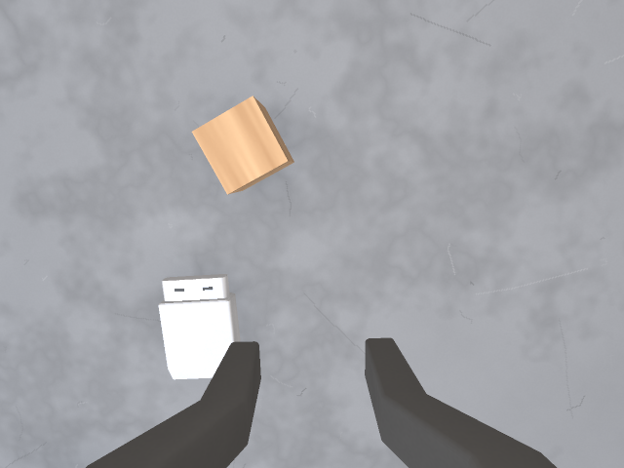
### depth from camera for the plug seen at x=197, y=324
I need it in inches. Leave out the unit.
7.1

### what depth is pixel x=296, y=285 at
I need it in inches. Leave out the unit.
7.4

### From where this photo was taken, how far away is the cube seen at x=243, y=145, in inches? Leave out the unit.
5.9

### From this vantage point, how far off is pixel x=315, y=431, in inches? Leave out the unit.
7.9

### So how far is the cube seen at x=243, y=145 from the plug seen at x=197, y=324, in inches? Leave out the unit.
3.5

